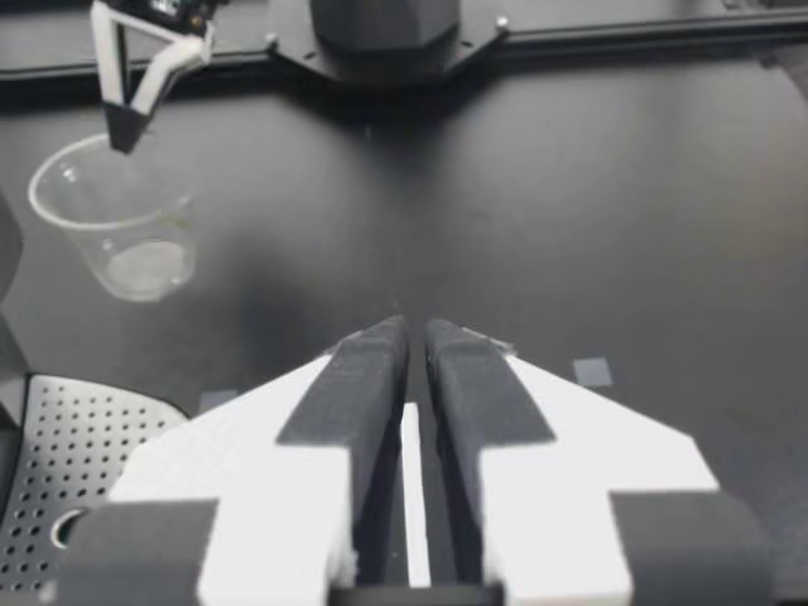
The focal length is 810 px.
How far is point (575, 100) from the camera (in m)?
0.611
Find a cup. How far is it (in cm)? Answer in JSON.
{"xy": [121, 207], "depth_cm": 50.3}
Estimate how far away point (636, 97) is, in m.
0.611
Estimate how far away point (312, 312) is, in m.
0.485
